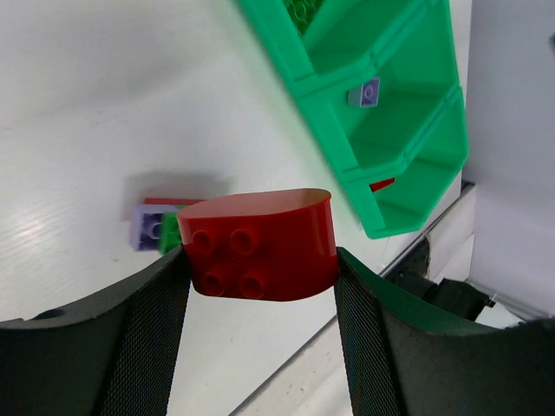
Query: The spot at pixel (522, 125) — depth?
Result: 577 millimetres
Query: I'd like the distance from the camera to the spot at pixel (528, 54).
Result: 517 millimetres
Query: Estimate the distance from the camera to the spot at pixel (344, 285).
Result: 121 millimetres
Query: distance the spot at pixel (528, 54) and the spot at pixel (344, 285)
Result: 601 millimetres
